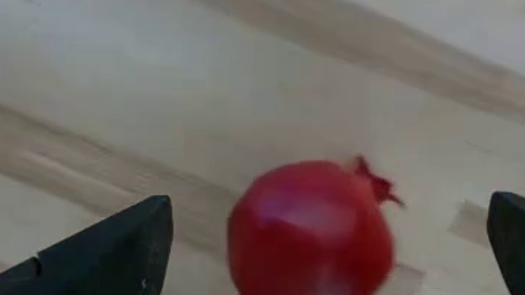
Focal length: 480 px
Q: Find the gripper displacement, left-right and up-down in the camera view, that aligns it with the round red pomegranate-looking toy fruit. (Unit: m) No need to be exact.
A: left by 0.01 m and down by 0.01 m
